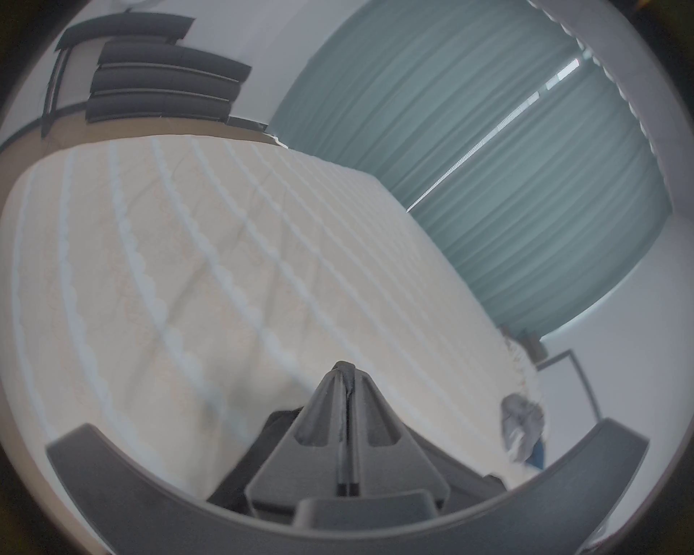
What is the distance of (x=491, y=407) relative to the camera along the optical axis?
0.41m

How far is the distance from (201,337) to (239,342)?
36 millimetres

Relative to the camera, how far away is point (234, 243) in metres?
0.21

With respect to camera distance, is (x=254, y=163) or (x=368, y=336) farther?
(x=254, y=163)

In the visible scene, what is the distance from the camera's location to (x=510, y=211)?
3.392ft

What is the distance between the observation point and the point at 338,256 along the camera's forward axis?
1.119 ft

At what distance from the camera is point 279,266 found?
9.57 inches

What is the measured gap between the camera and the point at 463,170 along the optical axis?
109.5 centimetres

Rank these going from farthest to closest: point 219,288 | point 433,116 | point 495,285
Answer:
point 495,285
point 433,116
point 219,288

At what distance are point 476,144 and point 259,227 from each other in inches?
60.92

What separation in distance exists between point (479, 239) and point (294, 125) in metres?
2.05

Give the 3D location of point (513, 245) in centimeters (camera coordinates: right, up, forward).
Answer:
(126.5, 23.7, 111.0)

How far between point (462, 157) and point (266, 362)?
159.5 centimetres

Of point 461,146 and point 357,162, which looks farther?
point 357,162

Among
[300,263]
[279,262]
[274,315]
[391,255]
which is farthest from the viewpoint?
[391,255]

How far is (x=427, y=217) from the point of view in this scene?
1.33 meters

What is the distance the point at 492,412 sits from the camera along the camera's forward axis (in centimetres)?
39.3

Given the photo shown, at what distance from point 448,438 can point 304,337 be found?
31.6cm

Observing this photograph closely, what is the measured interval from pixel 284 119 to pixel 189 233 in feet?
7.36

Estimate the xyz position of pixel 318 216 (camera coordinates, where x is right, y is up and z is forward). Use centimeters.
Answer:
(-5.8, 12.7, 38.4)

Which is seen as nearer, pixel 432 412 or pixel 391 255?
pixel 432 412

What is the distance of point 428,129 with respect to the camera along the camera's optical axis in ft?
3.60

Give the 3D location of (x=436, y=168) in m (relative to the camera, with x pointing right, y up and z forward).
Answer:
(0.664, 0.807, 1.185)
